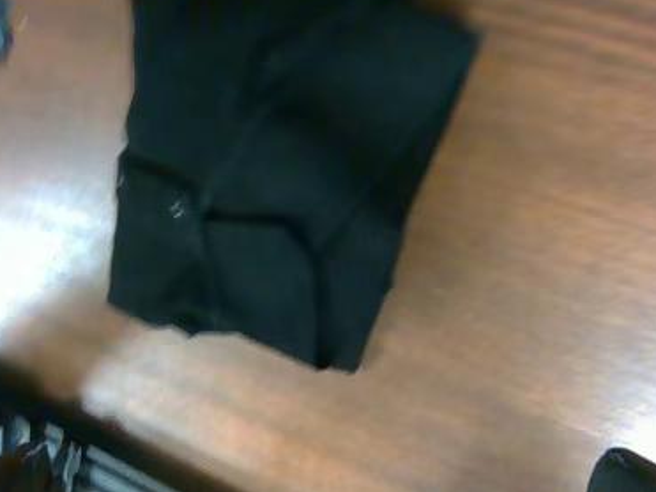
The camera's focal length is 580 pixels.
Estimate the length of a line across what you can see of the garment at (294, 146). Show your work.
Actual size: about 15.7 cm
Endpoints: (131, 104), (420, 179)
Apparent size = sqrt((420 - 131)^2 + (179 - 104)^2) = 299 px
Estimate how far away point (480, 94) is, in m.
0.284
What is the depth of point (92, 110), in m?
0.371
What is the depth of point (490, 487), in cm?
32.4
